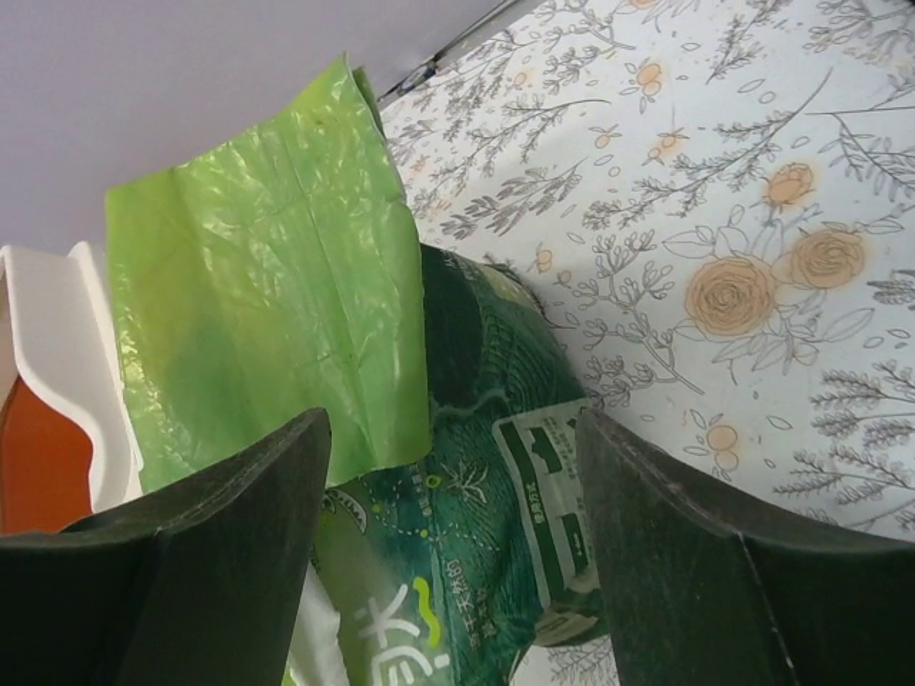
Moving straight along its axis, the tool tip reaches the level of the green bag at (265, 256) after 67 mm.
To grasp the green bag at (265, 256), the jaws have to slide left.
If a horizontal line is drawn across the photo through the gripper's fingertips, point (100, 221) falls above it.
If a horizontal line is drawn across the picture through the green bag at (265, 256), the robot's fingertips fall below it.
